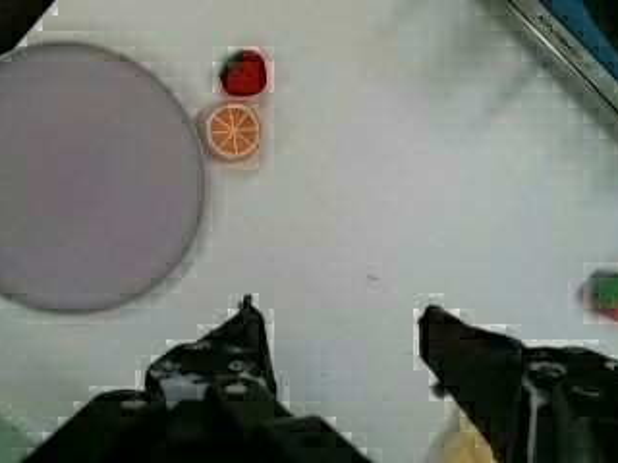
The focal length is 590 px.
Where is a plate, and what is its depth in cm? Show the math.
Pixel: (68, 176)
Edge pixels: (67, 43), (67, 311)
Span in pixels = 311 - 43 = 268 px
Physical span ≈ 22.8 cm
Distance = focal length × physical span / span in pixels = 590 × 22.8 / 268 = 50.2 cm
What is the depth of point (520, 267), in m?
0.54
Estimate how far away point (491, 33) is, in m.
0.53
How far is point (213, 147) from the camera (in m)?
0.51
